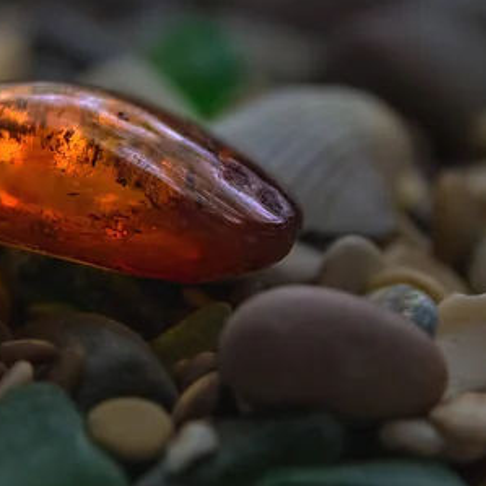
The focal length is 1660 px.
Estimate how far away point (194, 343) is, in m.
0.131
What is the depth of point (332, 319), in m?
0.116
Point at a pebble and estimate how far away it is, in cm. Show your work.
Pixel: (329, 358)
Edges: (220, 337), (446, 376)
Span in pixels = sqrt((446 - 220)**2 + (376 - 337)**2) = 229 px
Actual span ~ 1.6 cm
Distance = focal length * actual span / span in pixels = 1660 * 1.6 / 229 = 11.6 cm
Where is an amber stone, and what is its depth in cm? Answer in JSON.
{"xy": [78, 177], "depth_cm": 13.1}
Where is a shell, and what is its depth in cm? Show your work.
Pixel: (327, 155)
Edges: (241, 106), (397, 195)
Span in pixels = sqrt((397 - 241)**2 + (195 - 106)**2) = 180 px
Actual span ~ 1.8 cm
Distance = focal length * actual span / span in pixels = 1660 * 1.8 / 180 = 16.6 cm
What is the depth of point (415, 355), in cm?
11.7
